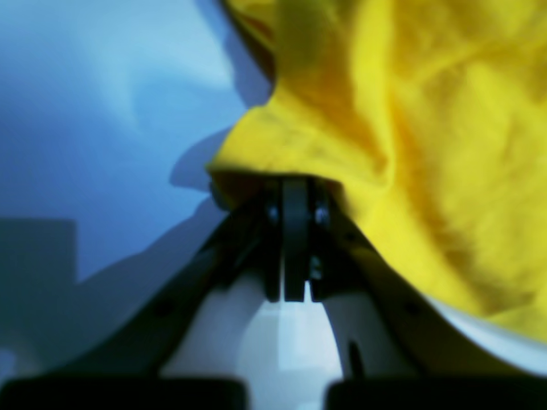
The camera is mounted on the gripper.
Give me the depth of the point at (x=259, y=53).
12.0 centimeters

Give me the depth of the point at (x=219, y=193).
11.6 centimeters

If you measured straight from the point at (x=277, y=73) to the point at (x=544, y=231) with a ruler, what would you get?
13.4 centimeters

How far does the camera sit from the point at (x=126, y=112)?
11.4 centimeters

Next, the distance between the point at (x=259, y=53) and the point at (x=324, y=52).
2.5 centimeters

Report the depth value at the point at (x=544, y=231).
12.9 centimeters

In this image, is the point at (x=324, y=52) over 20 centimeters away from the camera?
no

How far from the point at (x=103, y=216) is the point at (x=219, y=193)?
4.0 centimeters

